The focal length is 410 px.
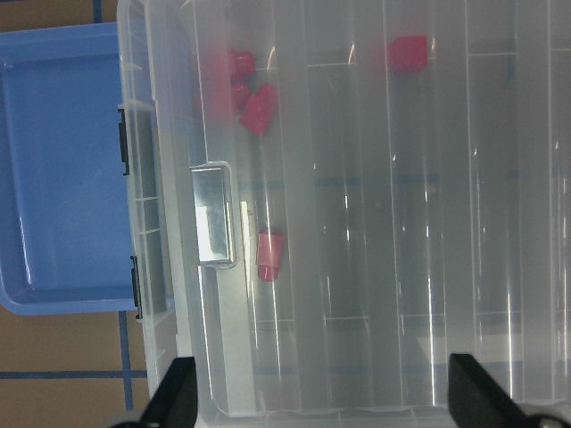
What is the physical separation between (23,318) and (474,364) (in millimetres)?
561

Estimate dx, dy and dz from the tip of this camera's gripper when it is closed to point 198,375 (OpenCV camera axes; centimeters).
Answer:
(-8.2, 6.7, 16.0)

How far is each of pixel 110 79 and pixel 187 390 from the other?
449 millimetres

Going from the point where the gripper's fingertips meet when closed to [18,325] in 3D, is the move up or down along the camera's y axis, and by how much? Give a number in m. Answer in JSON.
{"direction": "down", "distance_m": 0.083}

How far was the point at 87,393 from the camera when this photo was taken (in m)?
0.53

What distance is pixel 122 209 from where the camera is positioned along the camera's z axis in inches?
19.69

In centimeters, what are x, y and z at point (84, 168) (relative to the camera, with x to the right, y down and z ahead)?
(-24.5, -5.7, 49.8)

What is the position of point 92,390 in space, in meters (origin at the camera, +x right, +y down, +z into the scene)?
(-0.252, 0.226, 0.531)

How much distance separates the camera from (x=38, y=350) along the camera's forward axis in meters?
0.53

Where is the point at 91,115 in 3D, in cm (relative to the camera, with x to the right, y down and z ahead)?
(-23.3, -11.9, 49.1)

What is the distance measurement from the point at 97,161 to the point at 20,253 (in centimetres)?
15.1

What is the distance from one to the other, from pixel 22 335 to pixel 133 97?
1.331 feet

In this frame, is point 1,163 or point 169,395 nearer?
point 169,395

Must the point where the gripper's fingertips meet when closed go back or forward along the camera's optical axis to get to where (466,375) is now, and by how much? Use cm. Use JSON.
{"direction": "back", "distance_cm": 3.1}

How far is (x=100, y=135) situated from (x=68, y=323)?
0.24 metres

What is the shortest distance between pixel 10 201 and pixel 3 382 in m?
0.24

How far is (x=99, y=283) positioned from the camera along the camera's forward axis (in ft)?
1.68

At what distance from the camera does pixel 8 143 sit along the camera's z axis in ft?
1.62

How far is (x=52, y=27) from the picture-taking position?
484 mm

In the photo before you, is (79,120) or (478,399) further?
(79,120)

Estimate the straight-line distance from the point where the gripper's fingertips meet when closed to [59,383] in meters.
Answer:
0.51

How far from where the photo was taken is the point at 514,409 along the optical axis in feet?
0.36

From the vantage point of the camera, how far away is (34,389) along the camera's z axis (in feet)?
1.75

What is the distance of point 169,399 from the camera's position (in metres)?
0.12

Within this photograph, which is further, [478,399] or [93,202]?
[93,202]
